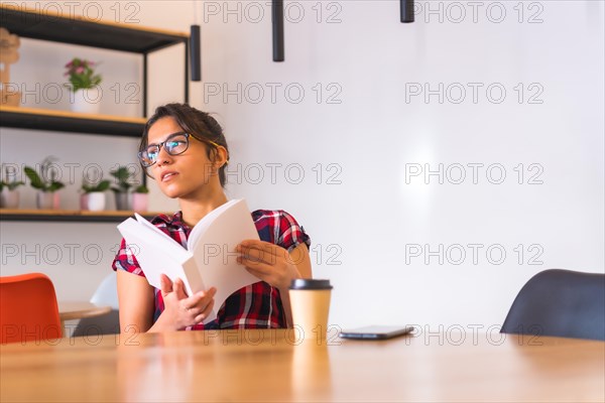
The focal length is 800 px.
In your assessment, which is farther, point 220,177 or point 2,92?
point 2,92

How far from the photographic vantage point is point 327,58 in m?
3.91

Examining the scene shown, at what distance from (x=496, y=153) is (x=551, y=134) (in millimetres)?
241

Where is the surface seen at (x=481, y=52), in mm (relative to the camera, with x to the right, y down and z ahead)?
(731, -608, 3285)

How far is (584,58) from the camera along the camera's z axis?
9.69 feet

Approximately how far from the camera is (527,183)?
3.13 meters

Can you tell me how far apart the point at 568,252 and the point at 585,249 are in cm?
7

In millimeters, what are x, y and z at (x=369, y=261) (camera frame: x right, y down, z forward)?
(307, 275, 3680)

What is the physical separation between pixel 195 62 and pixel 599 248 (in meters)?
1.76

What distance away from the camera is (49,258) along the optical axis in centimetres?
416

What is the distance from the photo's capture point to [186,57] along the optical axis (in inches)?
170

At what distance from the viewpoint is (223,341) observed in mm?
1405

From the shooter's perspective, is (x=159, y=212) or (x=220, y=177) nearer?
(x=220, y=177)

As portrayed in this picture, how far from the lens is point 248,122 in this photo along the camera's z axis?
14.2ft

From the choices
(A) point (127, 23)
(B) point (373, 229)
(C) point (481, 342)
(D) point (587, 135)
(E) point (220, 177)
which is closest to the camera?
(C) point (481, 342)

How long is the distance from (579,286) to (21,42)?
332 centimetres

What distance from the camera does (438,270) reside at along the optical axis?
3.40 m

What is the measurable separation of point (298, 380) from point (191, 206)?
1.08 meters

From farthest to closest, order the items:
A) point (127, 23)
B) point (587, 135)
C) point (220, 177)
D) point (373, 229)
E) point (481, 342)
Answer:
point (127, 23), point (373, 229), point (587, 135), point (220, 177), point (481, 342)

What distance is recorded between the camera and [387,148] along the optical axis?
3.62 metres

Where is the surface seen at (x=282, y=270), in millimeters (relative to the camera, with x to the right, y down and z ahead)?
(-43, 150, 1741)

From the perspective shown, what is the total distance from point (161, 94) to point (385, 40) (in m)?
1.53

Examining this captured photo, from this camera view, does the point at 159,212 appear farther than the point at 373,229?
Yes
